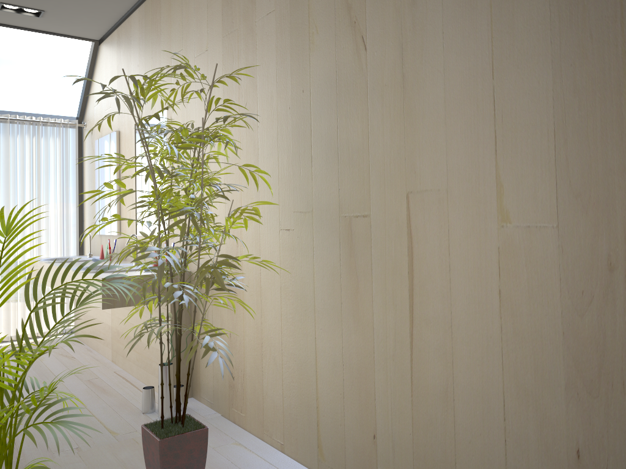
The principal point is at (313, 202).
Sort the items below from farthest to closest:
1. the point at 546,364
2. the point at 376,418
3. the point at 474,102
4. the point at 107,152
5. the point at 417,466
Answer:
1. the point at 107,152
2. the point at 376,418
3. the point at 417,466
4. the point at 474,102
5. the point at 546,364

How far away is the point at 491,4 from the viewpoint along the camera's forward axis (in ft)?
5.29

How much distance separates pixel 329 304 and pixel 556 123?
116 centimetres

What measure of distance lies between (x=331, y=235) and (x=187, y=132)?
2.40 ft

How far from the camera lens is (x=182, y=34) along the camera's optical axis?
3.45 m

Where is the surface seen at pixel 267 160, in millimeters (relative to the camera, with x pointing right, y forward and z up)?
(-221, 2626, 200)

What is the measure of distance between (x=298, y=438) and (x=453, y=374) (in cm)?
100

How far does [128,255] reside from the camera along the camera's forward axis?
1.98 meters

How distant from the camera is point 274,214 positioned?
2577 mm

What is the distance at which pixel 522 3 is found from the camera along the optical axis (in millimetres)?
1530

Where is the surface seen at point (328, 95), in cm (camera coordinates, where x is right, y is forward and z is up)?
(6, 224, 44)

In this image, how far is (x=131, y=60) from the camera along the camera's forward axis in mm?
4262

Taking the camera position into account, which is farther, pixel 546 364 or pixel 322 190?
pixel 322 190

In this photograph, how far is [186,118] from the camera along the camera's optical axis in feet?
11.1

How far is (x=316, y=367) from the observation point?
2.31 m

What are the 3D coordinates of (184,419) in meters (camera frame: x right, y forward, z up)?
(-0.51, 2.13, -0.86)

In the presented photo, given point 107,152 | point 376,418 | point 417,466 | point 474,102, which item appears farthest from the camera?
point 107,152

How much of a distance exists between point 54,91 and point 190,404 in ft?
44.1

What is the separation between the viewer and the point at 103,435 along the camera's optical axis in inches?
108

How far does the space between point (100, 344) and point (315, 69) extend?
3278mm

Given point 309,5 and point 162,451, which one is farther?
point 309,5

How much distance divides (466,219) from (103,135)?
4023mm

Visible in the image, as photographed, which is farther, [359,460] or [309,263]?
[309,263]
